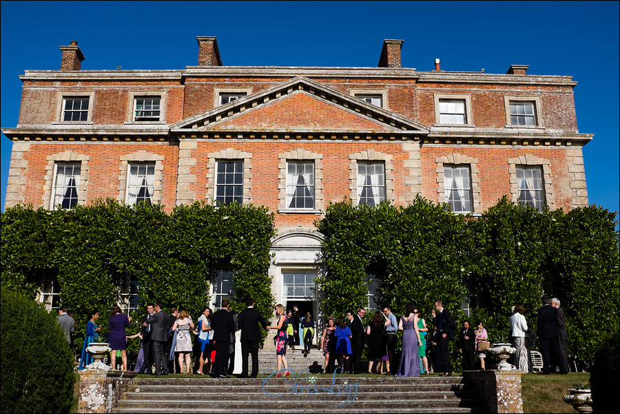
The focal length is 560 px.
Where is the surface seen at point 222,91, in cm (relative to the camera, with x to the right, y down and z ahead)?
(-338, -443, 2147)

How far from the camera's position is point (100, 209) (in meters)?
18.6

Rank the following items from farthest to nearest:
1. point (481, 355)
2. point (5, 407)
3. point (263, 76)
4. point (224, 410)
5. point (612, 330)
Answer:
point (263, 76)
point (612, 330)
point (481, 355)
point (224, 410)
point (5, 407)

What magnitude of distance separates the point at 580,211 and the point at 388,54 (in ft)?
31.3

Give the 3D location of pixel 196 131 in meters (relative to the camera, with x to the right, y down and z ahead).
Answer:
(-4.06, -2.69, 20.00)

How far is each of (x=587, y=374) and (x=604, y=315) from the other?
501 centimetres

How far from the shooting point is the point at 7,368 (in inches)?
366

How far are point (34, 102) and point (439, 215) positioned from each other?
15.7m

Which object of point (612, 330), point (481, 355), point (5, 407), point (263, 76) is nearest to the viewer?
point (5, 407)

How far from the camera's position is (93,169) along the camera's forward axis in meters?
20.4

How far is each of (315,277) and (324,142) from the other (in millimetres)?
4863

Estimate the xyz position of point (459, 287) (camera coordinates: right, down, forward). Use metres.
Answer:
(4.89, 2.63, 18.22)

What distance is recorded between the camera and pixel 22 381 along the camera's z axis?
370 inches

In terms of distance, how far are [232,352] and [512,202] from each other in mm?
11085

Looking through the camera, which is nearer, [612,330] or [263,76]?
[612,330]

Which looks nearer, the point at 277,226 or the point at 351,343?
the point at 351,343

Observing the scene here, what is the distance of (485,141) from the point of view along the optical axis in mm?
21062

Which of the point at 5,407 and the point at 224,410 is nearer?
the point at 5,407

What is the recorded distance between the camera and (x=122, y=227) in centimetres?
1834

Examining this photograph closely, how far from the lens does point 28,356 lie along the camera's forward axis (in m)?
9.55

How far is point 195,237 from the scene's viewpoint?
60.1 ft

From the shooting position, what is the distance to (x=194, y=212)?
18.5 meters

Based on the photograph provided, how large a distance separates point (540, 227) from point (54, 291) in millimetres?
16953
